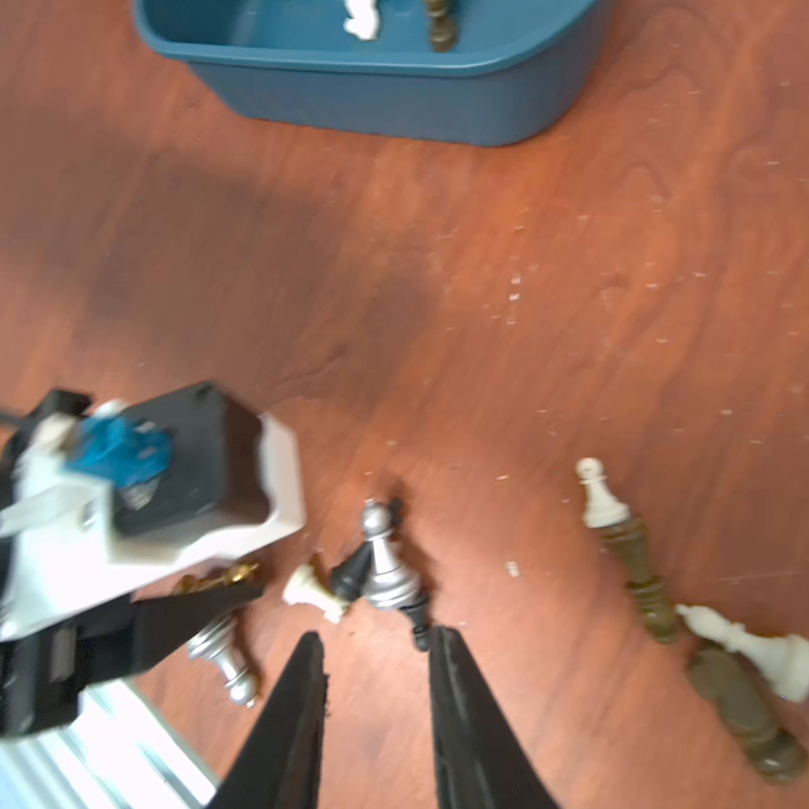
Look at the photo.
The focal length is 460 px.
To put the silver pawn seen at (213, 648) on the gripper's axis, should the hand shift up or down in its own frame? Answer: You'd move down.
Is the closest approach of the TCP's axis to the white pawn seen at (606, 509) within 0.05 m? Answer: no
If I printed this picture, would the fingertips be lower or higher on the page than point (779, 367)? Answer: In the picture, the fingertips appear lower than point (779, 367).
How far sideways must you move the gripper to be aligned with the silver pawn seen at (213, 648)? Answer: Approximately 8.7 cm to the left.
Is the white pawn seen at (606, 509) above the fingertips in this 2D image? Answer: Yes.
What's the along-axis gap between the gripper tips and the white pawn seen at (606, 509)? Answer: 7.7 cm in the pointing direction.
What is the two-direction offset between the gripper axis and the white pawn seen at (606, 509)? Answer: Move the gripper 8.3 cm to the right and 2.5 cm down.
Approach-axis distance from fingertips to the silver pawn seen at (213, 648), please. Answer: That'd be 8.8 cm.
